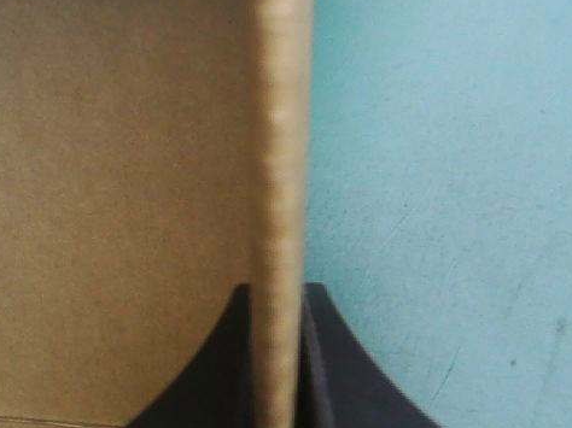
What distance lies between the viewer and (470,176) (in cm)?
41.6

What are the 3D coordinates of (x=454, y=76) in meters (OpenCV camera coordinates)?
(0.125, -0.102, 0.440)

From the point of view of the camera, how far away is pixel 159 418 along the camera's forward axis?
0.250 feet

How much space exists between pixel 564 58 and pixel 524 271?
164 mm

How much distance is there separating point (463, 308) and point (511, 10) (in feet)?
0.76

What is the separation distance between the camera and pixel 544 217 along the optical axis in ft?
1.32

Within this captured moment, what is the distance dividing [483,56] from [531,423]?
0.25 m

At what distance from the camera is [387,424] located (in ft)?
0.25

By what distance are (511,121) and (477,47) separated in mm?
64

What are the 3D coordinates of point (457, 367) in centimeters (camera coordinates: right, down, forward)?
(10.6, 9.4, 38.1)

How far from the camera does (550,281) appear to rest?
391mm

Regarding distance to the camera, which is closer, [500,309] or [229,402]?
[229,402]

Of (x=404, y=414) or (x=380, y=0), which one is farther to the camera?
(x=380, y=0)

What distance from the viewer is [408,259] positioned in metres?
0.40

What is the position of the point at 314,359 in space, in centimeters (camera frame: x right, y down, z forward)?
(0.4, 2.2, 9.1)

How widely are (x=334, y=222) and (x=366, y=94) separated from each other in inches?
4.03

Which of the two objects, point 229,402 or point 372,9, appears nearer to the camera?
point 229,402

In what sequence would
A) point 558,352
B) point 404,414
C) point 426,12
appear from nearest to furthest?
point 404,414 < point 558,352 < point 426,12

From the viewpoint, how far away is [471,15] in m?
0.45

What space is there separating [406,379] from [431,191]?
0.13 m

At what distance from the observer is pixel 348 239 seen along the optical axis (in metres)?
0.41

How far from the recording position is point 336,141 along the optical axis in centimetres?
43.3

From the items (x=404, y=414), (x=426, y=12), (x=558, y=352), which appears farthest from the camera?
(x=426, y=12)
